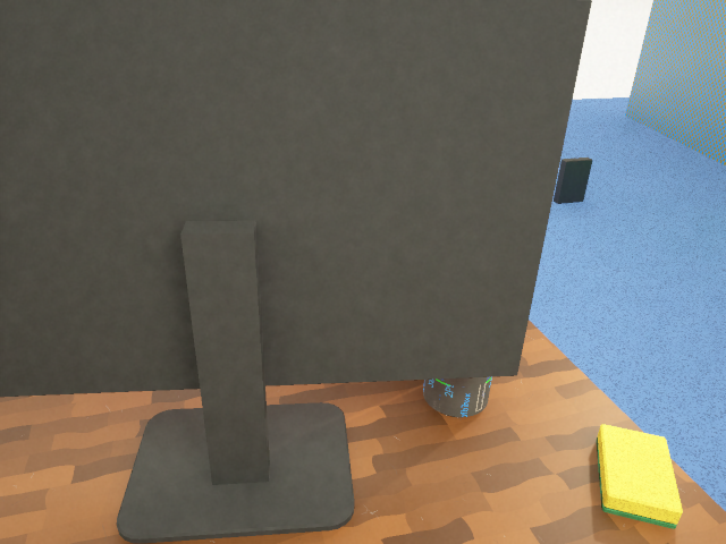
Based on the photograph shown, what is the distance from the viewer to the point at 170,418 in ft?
2.130

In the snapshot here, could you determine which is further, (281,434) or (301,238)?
(281,434)

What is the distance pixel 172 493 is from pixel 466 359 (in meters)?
0.311

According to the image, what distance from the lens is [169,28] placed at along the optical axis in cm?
39.9

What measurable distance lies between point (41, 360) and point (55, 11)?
293 millimetres

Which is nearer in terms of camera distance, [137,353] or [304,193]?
[304,193]

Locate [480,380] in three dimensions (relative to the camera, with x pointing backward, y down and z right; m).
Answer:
(-0.653, 0.122, 0.132)

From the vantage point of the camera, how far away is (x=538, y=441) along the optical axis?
65.1 centimetres

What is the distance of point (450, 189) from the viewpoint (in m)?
0.477

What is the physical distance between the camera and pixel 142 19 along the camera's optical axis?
39.4cm

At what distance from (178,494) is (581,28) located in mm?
534

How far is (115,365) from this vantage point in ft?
1.718

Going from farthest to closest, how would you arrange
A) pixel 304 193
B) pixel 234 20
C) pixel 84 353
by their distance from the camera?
pixel 84 353 > pixel 304 193 > pixel 234 20

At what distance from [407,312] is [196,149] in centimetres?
22.9

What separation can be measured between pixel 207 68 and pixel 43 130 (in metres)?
0.128

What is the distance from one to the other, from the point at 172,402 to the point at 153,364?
17.8cm

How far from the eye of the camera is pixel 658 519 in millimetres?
554

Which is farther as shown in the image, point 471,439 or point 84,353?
point 471,439

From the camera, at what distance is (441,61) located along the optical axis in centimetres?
42.8

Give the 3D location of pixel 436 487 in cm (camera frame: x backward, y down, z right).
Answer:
(-58.9, 21.9, 7.4)

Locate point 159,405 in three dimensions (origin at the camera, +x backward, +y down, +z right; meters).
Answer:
(-0.683, 0.156, -0.239)

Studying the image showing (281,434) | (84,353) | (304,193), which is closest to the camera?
(304,193)

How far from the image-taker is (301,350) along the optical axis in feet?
1.763
